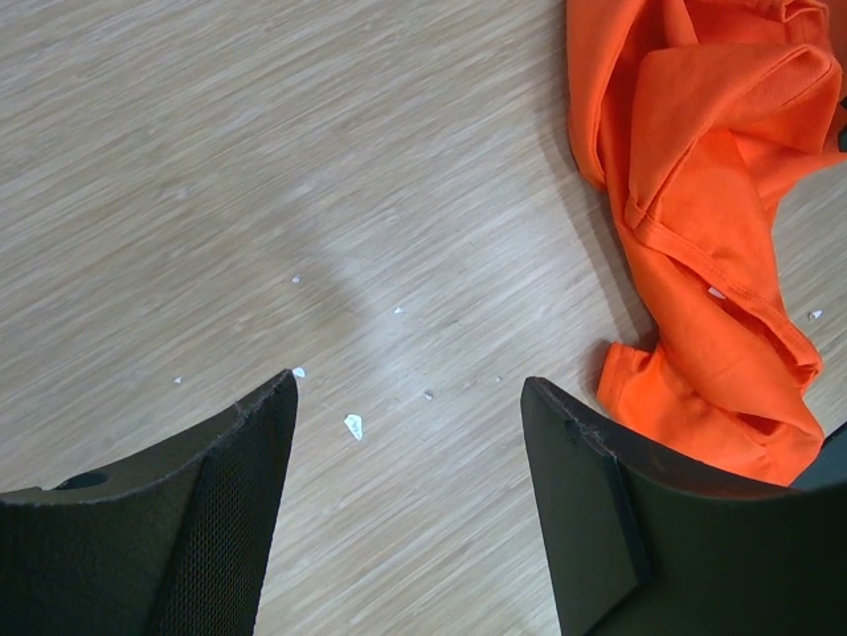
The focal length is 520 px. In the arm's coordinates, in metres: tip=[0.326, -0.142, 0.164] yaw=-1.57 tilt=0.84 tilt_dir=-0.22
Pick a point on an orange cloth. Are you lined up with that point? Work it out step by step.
Orange cloth: pixel (704, 100)
Going straight down, the gripper lands at: (351, 337)
Gap right in the picture: about 0.163 m
Gap up in the picture: about 0.120 m
Picture right, in the arm's axes = (cos(yaw), sin(yaw)) = (cos(-1.57), sin(-1.57)) = (0.001, -1.000)
Picture up, in the arm's axes = (-sin(yaw), cos(yaw)) = (1.000, 0.001)
Move = gap right * picture right + gap up * picture up = 0.163 * (0.001, -1.000) + 0.120 * (1.000, 0.001) = (0.120, -0.163) m
New position = tip + move = (0.326, -0.142) + (0.120, -0.163) = (0.446, -0.305) m
Length of the move = sqrt(0.120^2 + (-0.163)^2) = 0.202 m
Lined up (within 0.02 m)? 0.202 >= 0.02, so no
